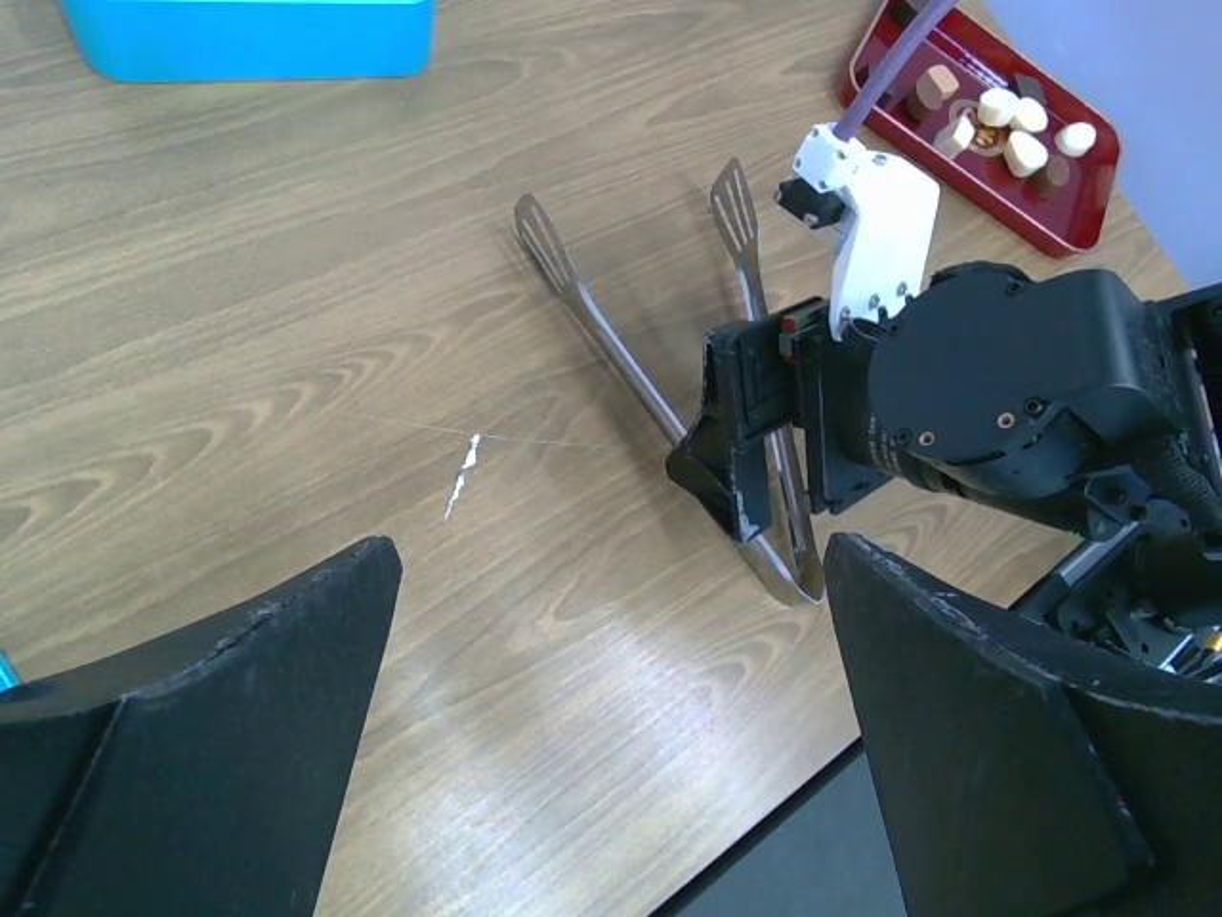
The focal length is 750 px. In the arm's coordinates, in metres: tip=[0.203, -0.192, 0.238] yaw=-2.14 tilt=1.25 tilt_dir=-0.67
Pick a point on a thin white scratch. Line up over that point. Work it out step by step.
Thin white scratch: at (472, 453)
Going straight down, the gripper lands at: (469, 663)
Error right in the image ≈ -0.005 m
Error up in the image ≈ 0.107 m
Image right, in the arm's axes = (cos(yaw), sin(yaw)) = (cos(-2.14), sin(-2.14)) = (-0.539, -0.842)
Image up, in the arm's axes = (-sin(yaw), cos(yaw)) = (0.842, -0.539)
Move = error right * image right + error up * image up = -0.005 * (-0.539, -0.842) + 0.107 * (0.842, -0.539) = (0.093, -0.053) m
Target = tip + move = (0.203, -0.192) + (0.093, -0.053) = (0.296, -0.245) m
Length of the move = sqrt(0.093^2 + (-0.053)^2) = 0.107 m
Lined up to begin with (within 0.02 m)? 0.107 >= 0.02, so no
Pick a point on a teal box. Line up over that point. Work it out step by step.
Teal box: at (134, 39)
Going straight down, the gripper lands at: (469, 663)
Error right in the image ≈ -0.192 m
Error up in the image ≈ 0.297 m
Image right, in the arm's axes = (cos(yaw), sin(yaw)) = (cos(-2.14), sin(-2.14)) = (-0.539, -0.842)
Image up, in the arm's axes = (-sin(yaw), cos(yaw)) = (0.842, -0.539)
Move = error right * image right + error up * image up = -0.192 * (-0.539, -0.842) + 0.297 * (0.842, -0.539) = (0.354, 0.002) m
Target = tip + move = (0.203, -0.192) + (0.354, 0.002) = (0.557, -0.190) m
Length of the move = sqrt(0.354^2 + 0.002^2) = 0.354 m
Lined up to begin with (within 0.02 m)? 0.354 >= 0.02, so no
